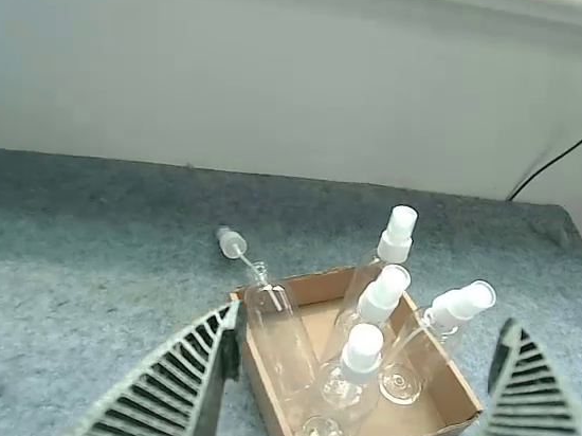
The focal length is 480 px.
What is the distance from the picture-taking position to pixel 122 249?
44.5 centimetres

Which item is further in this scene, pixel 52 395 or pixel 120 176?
pixel 120 176

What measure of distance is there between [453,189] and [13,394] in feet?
1.74

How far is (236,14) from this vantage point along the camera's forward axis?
1.476 ft

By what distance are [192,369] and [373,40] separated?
0.45 m

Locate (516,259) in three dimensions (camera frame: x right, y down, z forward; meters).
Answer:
(0.250, 0.046, 0.531)

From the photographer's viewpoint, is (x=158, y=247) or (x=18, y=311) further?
(x=158, y=247)

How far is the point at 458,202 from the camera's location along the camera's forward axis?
1.923 ft

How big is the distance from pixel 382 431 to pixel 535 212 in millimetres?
373

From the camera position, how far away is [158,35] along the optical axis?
456 mm

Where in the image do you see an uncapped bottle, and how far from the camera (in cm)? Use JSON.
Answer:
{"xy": [282, 340], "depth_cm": 36.7}

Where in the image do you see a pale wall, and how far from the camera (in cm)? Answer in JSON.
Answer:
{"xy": [255, 75], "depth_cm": 49.4}

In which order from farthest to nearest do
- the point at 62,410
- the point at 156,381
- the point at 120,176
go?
1. the point at 120,176
2. the point at 62,410
3. the point at 156,381

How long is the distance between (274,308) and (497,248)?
0.30 meters

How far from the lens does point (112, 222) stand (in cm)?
46.6

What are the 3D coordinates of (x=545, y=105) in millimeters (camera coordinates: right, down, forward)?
(290, -128, 549)

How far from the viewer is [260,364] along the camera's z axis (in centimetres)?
34.5

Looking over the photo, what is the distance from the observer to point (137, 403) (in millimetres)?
87

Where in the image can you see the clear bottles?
[403,361]

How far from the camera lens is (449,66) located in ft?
1.66
